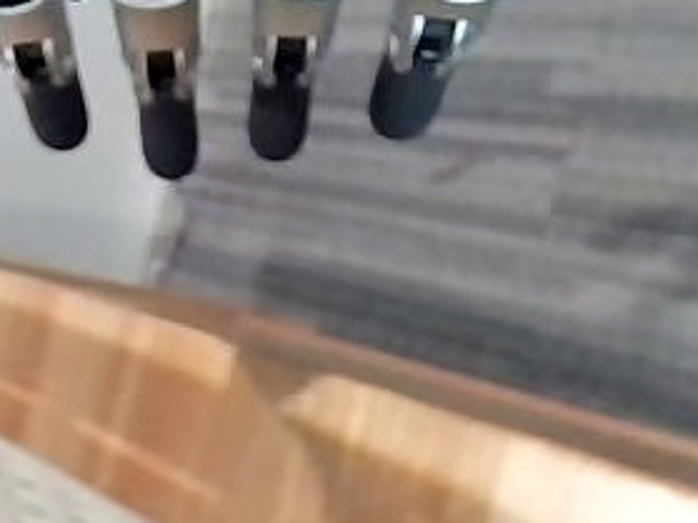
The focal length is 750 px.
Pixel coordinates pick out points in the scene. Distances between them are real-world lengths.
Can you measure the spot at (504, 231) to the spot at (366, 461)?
It comes to 0.399 m.
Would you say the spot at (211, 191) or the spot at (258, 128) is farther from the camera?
The spot at (211, 191) is further.
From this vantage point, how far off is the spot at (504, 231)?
Estimated at 0.565 m.
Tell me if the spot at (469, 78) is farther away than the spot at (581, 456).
yes
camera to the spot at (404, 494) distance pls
Looks like 0.181 m.
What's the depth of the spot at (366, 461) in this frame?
Roughly 0.186 m from the viewpoint.
